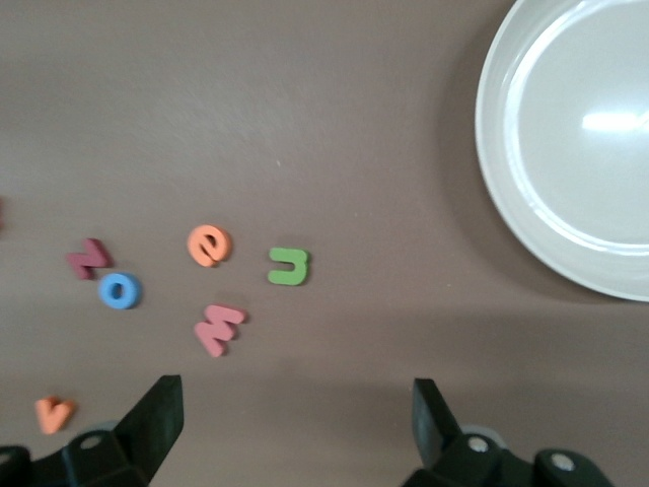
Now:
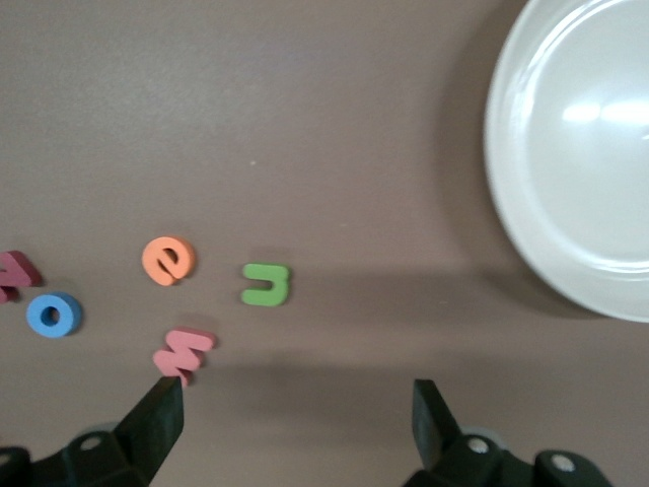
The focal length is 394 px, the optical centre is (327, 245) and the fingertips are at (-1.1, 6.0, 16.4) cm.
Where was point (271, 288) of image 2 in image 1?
[292, 269]
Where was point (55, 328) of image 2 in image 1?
[120, 301]
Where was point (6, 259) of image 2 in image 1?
[86, 244]
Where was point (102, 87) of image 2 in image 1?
[162, 107]
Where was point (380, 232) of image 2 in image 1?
[389, 221]
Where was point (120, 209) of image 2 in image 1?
[171, 203]
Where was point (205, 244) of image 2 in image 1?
[239, 231]
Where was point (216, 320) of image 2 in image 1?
[247, 297]
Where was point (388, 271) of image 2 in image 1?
[397, 255]
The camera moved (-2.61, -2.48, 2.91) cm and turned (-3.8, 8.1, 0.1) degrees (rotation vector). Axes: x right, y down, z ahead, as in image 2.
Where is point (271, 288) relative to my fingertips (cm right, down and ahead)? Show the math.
In image 1: (292, 269)
Lens distortion: small
Corrected for the turn = (292, 269) rotated by (3.8, -8.1, -0.1) degrees = (235, 243)
Parallax in y = 243 − 288 = -45 px
Pixels from centre = 243 − 245 = -2 px
Depth = (focal length × move down − pixels from centre × move ahead) ÷ parallax = (394 × (-2.48) − (-2) × 2.91) ÷ (-45) = (-977.12 − (-5.82)) ÷ (-45) = -971.3 ÷ (-45) = 21.6 cm
Right of the camera = (x − centre x) × depth ÷ focal length = (271 − 327) × 21.6 ÷ 394 = -3.1 cm
Down from the camera = (y − centre y) × depth ÷ focal length = (288 − 245) × 21.6 ÷ 394 = 2.4 cm
Offset = (right, down, depth) − fingertips = (-3.1, 2.4, 21.6) − (-1.1, 6.0, 16.4) = (-2.0, -3.6, 5.2) cm
Would closing now pinch that exact spot? no
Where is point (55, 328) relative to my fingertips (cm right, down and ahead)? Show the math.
In image 1: (120, 301)
Lens distortion: small
Corrected for the turn = (120, 301) rotated by (3.8, -8.1, -0.1) degrees = (45, 279)
Parallax in y = 279 − 328 = -49 px
Pixels from centre = 279 − 245 = 34 px
Depth = (focal length × move down − pixels from centre × move ahead) ÷ parallax = (394 × (-2.48) − 34 × 2.91) ÷ (-49) = (-977.12 − 98.94) ÷ (-49) = -1076.06 ÷ (-49) = 22.0 cm
Right of the camera ≈ -15.4 cm
Down from the camera ≈ 4.7 cm
Offset = (right, down, depth) − fingertips = (-15.4, 4.7, 22.0) − (-1.1, 6.0, 16.4) = (-14.3, -1.3, 5.6) cm
Would closing now pinch that exact spot? no
